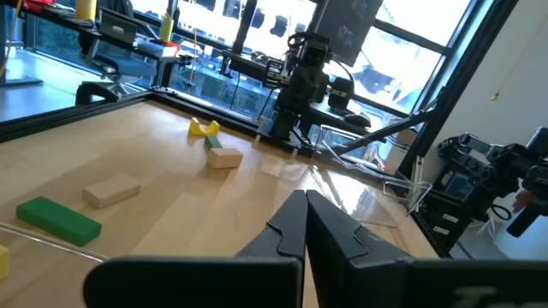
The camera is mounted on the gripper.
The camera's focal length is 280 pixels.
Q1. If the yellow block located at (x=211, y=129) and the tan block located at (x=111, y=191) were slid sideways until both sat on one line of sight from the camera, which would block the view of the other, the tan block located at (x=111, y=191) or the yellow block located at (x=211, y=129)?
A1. the tan block

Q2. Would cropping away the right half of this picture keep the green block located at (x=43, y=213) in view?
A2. yes

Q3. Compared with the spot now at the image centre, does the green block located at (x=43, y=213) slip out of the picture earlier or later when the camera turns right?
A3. earlier

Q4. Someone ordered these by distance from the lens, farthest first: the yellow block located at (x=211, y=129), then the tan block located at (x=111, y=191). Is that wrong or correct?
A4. correct

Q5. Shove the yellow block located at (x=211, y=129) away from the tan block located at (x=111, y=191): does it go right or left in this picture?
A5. right

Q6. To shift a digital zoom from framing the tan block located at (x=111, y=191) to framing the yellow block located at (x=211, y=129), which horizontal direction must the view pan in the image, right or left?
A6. right

